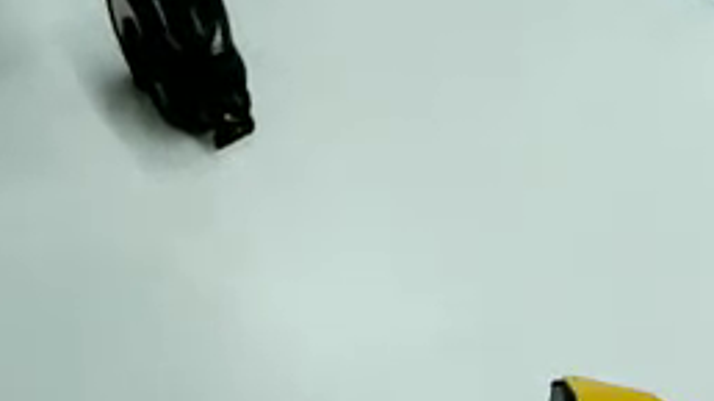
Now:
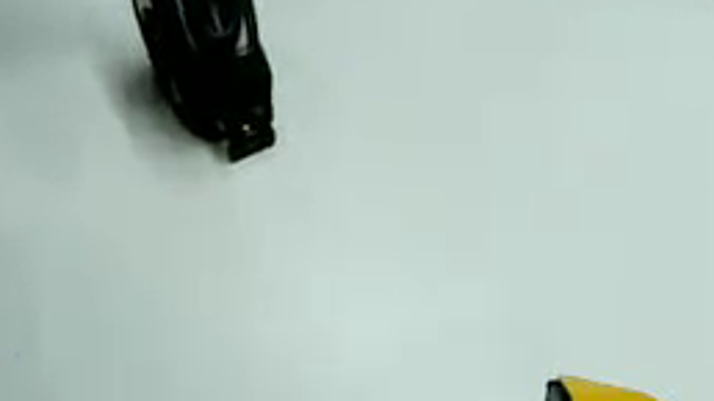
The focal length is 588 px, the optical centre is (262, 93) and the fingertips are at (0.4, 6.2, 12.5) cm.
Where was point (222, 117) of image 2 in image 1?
[205, 110]
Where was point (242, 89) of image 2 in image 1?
[220, 84]
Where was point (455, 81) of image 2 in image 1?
[409, 64]
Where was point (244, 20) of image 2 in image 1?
[218, 22]
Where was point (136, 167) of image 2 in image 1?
[122, 165]
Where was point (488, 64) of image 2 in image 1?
[438, 46]
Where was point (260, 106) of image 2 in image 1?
[238, 96]
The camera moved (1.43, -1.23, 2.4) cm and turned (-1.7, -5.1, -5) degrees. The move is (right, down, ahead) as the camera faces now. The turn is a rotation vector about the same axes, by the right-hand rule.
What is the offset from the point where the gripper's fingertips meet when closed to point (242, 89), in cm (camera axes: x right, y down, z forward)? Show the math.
Match in image 1: (220, 84)
Lens distortion: small
Without the rotation = (220, 84) rotated by (1.7, 5.1, 5) degrees = (274, 65)
Shift in x = 274 - 242 = 32 px
Pixels from centre = 274 - 262 = 12 px
Depth = (focal length × move right - pixels from centre × move ahead) / shift = (588 × 1.43 - 12 × 2.4) / 32 = (840.84 - 28.8) / 32 = 812.04 / 32 = 25.4 cm
Right of the camera = (x - centre x) × depth / focal length = (242 - 262) × 25.4 / 588 = -0.9 cm
Down from the camera = (y - centre y) × depth / focal length = (89 - 93) × 25.4 / 588 = -0.2 cm
From the fingertips = (right, down, depth) - fingertips = (-0.9, -0.2, 25.4) - (0.4, 6.2, 12.5) = (-1.3, -6.4, 12.9) cm
Between the fingers? no
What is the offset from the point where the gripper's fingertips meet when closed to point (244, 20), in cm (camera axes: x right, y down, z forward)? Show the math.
Match in image 1: (218, 22)
Lens distortion: small
Without the rotation = (218, 22) rotated by (1.7, 5.1, 5) degrees = (277, 3)
Shift in x = 277 - 244 = 33 px
Pixels from centre = 277 - 262 = 15 px
Depth = (focal length × move right - pixels from centre × move ahead) / shift = (588 × 1.43 - 15 × 2.4) / 33 = (840.84 - 36) / 33 = 804.84 / 33 = 24.4 cm
Right of the camera = (x - centre x) × depth / focal length = (244 - 262) × 24.4 / 588 = -0.7 cm
Down from the camera = (y - centre y) × depth / focal length = (20 - 93) × 24.4 / 588 = -3.0 cm
From the fingertips = (right, down, depth) - fingertips = (-0.7, -3.0, 24.4) - (0.4, 6.2, 12.5) = (-1.1, -9.2, 11.9) cm
Between the fingers? no
